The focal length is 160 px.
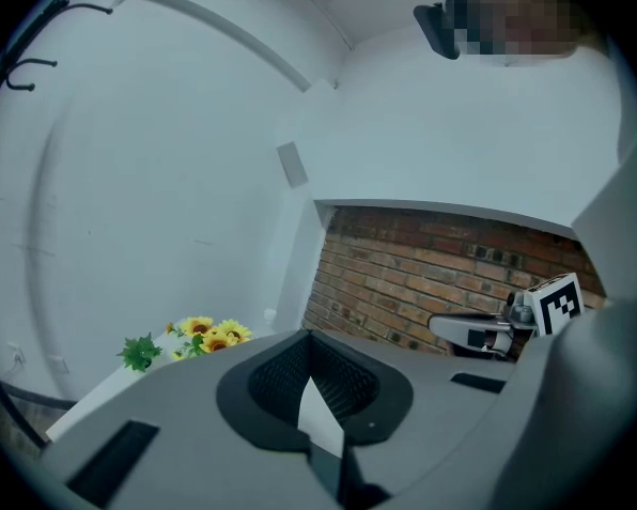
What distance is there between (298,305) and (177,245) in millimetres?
677

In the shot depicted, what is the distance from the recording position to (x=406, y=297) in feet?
1.992

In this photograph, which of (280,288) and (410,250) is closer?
(410,250)

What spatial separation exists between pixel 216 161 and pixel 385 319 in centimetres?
99.8

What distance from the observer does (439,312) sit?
515 millimetres

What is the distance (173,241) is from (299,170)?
671 millimetres

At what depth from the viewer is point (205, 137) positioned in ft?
1.633

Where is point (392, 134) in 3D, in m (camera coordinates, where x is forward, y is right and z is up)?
(0.571, 0.330, 0.526)

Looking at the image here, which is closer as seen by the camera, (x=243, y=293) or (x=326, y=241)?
(x=243, y=293)

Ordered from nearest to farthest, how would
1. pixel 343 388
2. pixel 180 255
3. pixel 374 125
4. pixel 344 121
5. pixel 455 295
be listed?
pixel 343 388 → pixel 455 295 → pixel 180 255 → pixel 374 125 → pixel 344 121

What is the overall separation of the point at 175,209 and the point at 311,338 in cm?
72.5

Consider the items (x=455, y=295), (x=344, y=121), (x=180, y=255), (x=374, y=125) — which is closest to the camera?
(x=455, y=295)

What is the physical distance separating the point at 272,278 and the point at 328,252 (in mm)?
340

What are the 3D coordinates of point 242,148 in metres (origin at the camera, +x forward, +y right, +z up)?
(0.624, -0.356, 0.502)

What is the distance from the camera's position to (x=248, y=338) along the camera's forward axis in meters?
0.381

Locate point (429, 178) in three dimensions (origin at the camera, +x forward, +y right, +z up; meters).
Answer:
(0.473, 0.391, 0.267)

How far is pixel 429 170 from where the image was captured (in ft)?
1.551

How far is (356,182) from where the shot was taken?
66.4 centimetres

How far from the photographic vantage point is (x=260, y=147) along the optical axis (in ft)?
2.236

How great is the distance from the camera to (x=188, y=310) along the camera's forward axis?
59.7 centimetres

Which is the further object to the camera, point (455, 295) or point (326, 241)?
point (326, 241)

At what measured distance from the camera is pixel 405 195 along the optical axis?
52.6 centimetres

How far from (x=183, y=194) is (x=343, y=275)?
0.815 meters
